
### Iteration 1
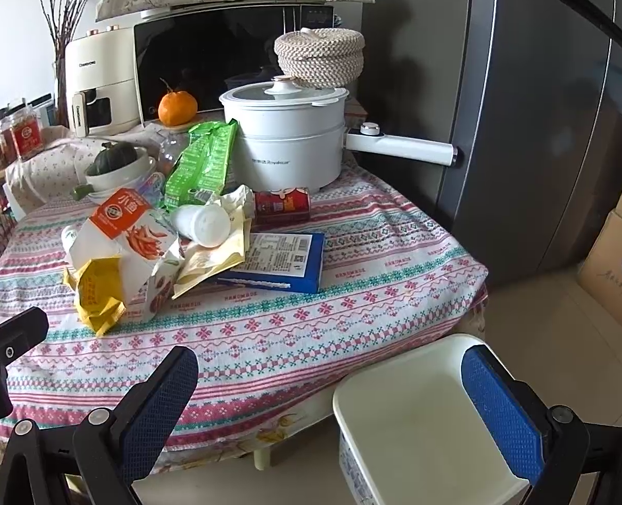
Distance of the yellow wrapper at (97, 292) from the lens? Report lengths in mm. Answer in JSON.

{"estimate_mm": 321}

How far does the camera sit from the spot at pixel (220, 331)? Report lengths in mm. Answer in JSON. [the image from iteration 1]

{"estimate_mm": 335}


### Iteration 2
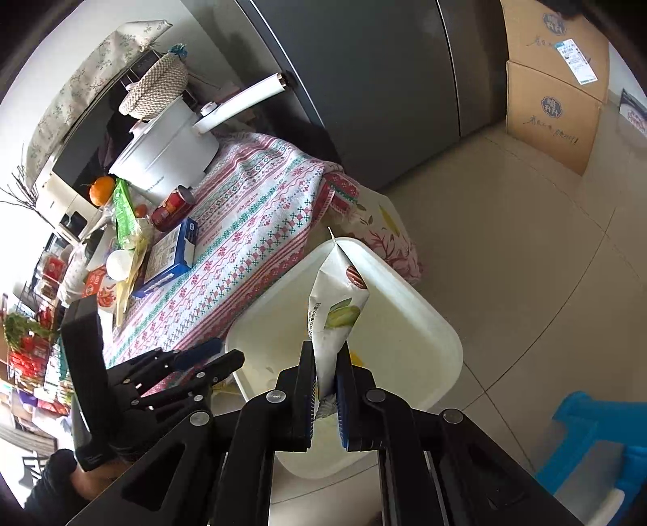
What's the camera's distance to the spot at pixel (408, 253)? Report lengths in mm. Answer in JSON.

{"estimate_mm": 401}

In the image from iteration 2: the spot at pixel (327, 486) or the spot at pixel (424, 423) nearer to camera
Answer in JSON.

{"estimate": "spot at pixel (424, 423)"}

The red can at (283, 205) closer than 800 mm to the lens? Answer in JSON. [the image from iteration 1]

{"estimate": true}

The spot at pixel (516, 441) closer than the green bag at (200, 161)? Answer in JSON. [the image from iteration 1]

{"estimate": true}

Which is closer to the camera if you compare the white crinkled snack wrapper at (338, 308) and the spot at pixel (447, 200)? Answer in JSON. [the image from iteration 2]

{"estimate": "white crinkled snack wrapper at (338, 308)"}

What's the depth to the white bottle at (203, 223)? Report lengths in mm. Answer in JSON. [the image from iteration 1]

{"estimate_mm": 357}

